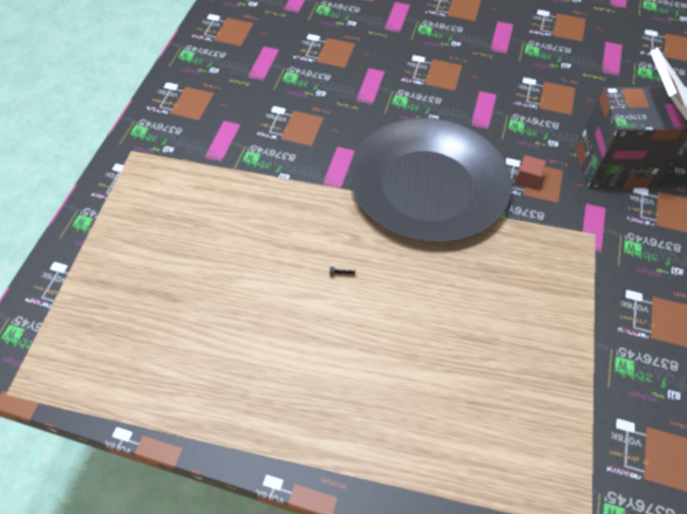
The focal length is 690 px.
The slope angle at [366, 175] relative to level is 26 deg.
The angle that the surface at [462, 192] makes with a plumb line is 90 deg.
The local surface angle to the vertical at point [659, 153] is 0 deg.
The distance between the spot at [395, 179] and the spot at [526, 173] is 18.6 cm.
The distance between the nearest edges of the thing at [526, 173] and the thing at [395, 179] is 1.2 cm.
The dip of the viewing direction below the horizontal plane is 56 deg.
